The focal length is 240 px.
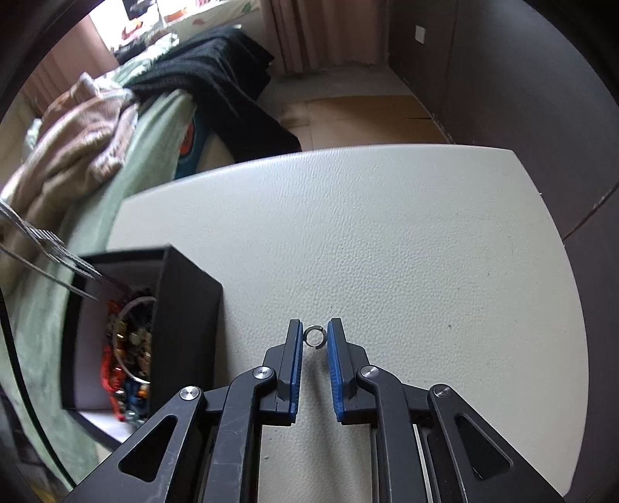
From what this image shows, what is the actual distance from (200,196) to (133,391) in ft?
0.525

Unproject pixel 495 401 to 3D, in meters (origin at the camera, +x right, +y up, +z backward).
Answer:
(0.111, -0.083, -0.095)

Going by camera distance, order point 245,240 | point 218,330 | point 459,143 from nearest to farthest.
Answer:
point 218,330 < point 245,240 < point 459,143

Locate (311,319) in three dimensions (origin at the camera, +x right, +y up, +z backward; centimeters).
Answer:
(-0.1, -3.1, -13.4)

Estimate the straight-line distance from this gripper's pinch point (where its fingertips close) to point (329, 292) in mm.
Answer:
25

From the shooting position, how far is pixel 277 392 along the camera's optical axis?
0.072m

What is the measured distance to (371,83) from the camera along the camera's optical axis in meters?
0.965

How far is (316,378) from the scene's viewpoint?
0.396 ft

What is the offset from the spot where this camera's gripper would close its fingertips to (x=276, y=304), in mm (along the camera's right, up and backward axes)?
(-23, 14, -10)

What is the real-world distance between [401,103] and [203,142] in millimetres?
902

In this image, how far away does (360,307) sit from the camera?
0.132 m

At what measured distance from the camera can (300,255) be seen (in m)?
0.149

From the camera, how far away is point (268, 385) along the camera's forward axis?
0.238ft

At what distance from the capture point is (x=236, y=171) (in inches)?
7.39

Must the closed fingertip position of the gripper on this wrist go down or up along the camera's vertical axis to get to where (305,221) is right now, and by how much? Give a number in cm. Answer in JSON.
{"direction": "up", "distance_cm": 6.6}

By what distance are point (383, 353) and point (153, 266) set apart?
0.458 ft

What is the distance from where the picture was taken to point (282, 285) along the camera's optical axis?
5.65 inches

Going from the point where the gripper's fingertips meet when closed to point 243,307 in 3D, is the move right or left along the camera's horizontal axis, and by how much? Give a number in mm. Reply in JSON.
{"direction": "left", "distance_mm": 44}

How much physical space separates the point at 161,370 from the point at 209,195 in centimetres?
14.6

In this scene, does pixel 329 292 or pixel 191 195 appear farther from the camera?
pixel 191 195

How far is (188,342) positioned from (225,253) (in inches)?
2.75

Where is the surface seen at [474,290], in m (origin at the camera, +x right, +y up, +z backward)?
(0.101, -0.015, -0.124)

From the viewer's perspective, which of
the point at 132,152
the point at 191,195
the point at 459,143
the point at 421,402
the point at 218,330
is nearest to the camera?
the point at 421,402

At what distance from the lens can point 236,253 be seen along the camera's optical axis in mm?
156

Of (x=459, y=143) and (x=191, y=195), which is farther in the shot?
(x=459, y=143)

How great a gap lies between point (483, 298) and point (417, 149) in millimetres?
131

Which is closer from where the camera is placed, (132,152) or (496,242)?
(496,242)
